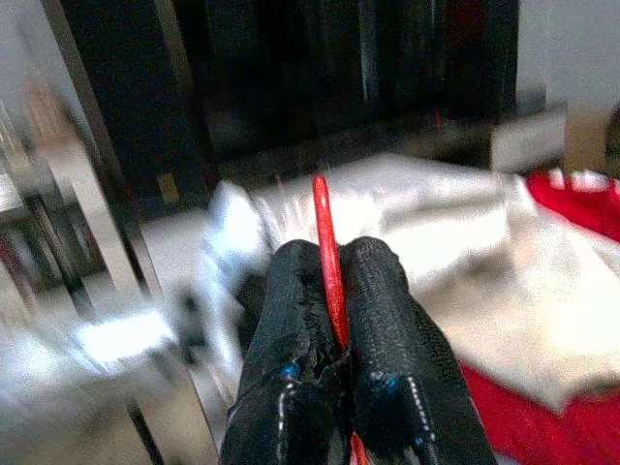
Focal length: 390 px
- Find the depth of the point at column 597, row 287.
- ~290 mm
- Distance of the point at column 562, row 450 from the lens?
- ~215 mm
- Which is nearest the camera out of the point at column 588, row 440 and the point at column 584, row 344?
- the point at column 588, row 440
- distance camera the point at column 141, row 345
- ~224 mm
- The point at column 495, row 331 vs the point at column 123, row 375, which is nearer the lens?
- the point at column 123, row 375
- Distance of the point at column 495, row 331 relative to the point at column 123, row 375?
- ~242 mm
